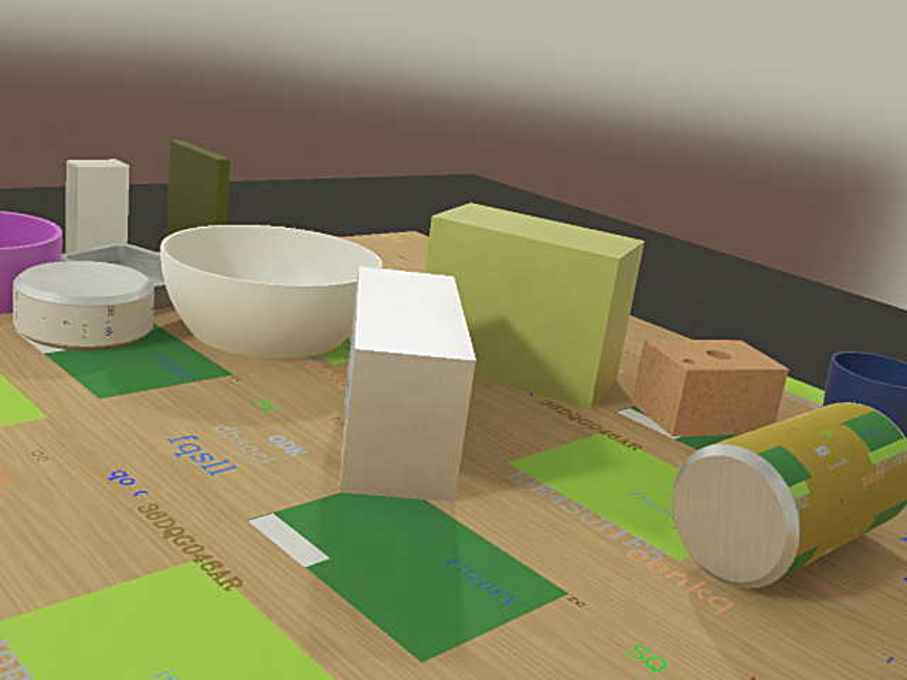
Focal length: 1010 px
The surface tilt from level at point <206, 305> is 75 deg.
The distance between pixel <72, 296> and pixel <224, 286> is 9 centimeters.
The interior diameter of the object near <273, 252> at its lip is 14 centimeters.
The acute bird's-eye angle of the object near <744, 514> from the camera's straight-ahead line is 46 deg.
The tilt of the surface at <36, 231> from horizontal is 90 deg.
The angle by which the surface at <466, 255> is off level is 90 deg.
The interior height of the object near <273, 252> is 5 centimeters.
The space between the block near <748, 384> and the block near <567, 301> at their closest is 2 centimeters.
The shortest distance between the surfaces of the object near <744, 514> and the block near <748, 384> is 7 centimeters.
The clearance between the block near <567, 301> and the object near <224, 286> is 3 centimeters.
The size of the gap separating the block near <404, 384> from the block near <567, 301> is 4 centimeters.
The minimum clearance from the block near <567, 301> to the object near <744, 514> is 13 centimeters.
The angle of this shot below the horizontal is 19 deg.
